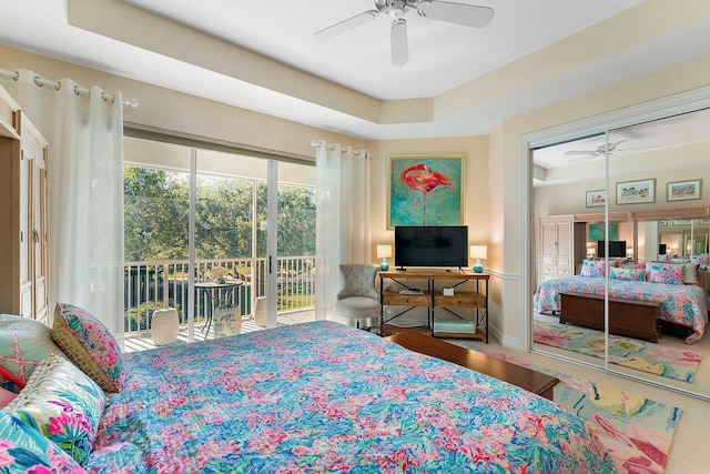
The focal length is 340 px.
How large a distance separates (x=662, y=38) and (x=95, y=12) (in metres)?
3.86

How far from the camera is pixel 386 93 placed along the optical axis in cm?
382

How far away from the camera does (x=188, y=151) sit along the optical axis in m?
3.43

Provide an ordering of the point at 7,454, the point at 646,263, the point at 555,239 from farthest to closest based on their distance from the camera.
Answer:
the point at 555,239, the point at 646,263, the point at 7,454

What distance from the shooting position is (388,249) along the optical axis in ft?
14.6

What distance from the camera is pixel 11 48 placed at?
2.48 metres

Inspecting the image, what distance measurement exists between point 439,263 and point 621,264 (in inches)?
71.8

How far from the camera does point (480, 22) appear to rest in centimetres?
207

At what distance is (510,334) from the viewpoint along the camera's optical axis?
384cm

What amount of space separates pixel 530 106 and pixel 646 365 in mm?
2643

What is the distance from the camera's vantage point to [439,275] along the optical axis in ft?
13.0

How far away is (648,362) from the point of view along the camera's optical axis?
298 centimetres

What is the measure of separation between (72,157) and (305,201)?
7.49ft

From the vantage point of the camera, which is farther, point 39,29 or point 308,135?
point 308,135

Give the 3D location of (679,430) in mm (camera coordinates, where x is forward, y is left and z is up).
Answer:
(2197, -2108, -1254)

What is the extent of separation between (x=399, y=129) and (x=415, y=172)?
0.66 metres

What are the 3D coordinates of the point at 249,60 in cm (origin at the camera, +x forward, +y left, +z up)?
(300, 94, 156)

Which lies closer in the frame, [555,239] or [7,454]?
[7,454]

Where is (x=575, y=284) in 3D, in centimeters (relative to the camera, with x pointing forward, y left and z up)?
(345, -225, -49)

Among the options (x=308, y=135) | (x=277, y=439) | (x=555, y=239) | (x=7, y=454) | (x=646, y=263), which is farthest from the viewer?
(x=308, y=135)

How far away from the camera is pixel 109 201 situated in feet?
9.16

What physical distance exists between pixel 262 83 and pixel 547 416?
10.4 ft

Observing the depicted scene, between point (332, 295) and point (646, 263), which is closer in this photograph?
point (646, 263)
